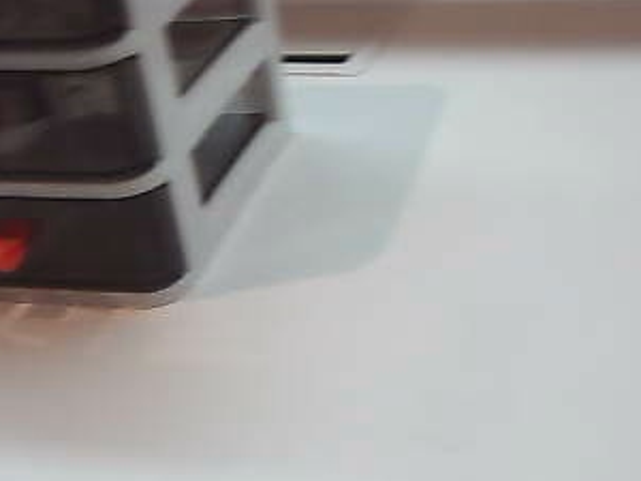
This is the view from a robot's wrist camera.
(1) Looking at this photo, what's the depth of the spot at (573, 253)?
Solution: 15.2 in.
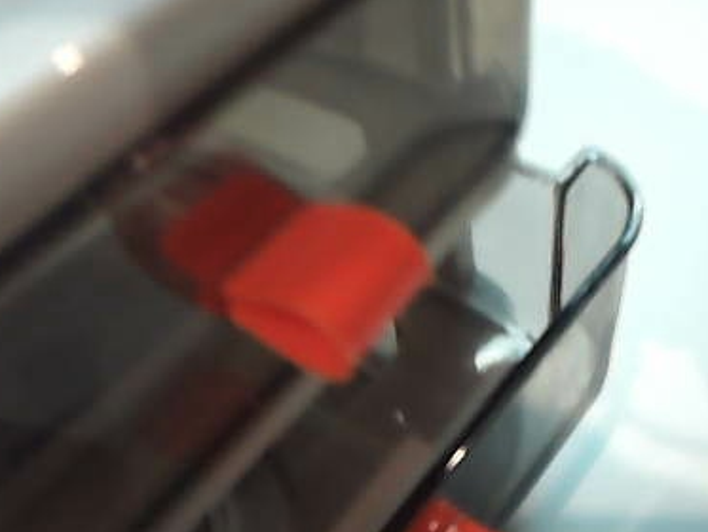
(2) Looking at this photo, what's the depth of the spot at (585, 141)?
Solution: 11.7 in.
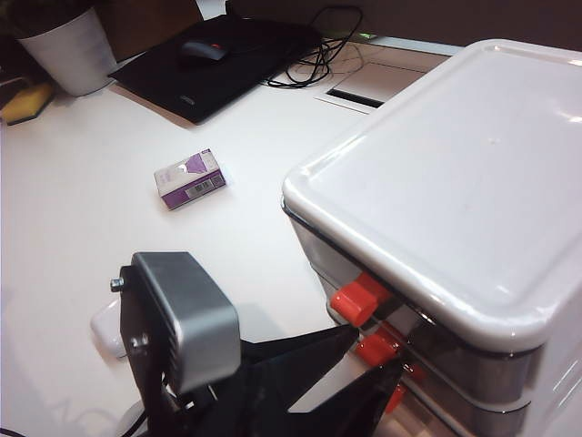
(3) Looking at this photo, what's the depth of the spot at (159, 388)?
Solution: 5.4 in.
